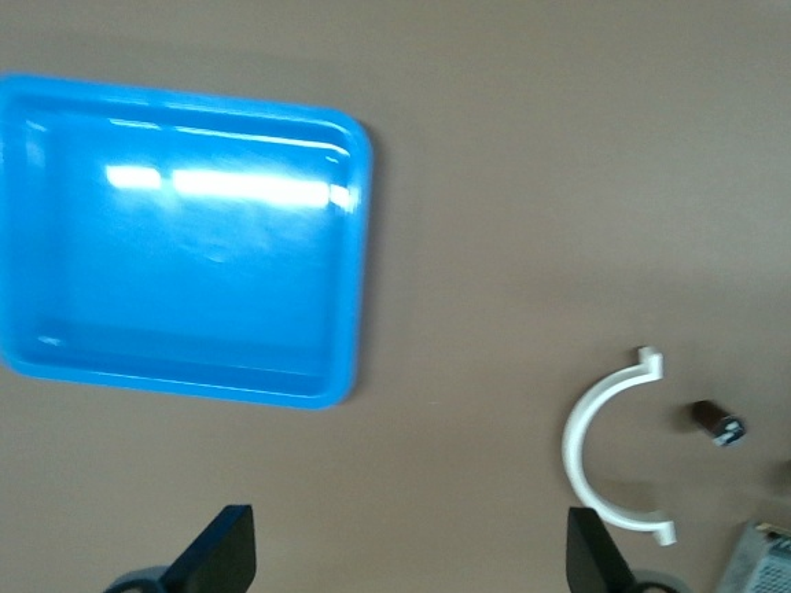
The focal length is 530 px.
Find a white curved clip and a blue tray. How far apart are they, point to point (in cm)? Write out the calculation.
White curved clip: pixel (648, 371), depth ≈ 48.9 cm
Blue tray: pixel (184, 229), depth ≈ 48.6 cm
Gap in the image plane ≈ 44.6 cm
Depth gap = 48.9 − 48.6 = 0.3 cm
Straight-line distance = √(gap in the image plane² + depth gap²) = √(44.6² + 0.3²) = 44.6 cm
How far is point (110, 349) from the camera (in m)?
0.510
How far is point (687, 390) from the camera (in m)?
0.514
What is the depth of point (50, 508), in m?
0.546
